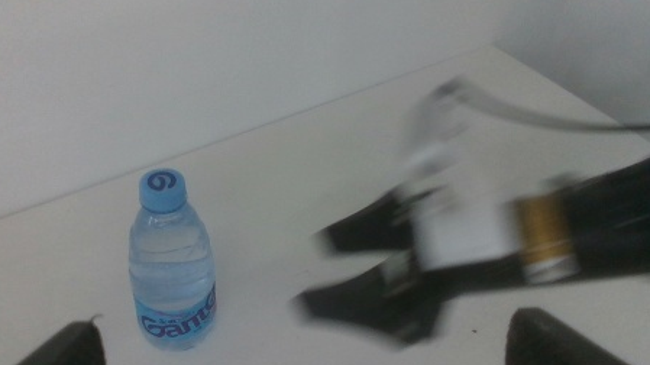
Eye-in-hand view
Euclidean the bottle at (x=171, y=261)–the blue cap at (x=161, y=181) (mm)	60
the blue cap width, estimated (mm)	31
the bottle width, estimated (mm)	62
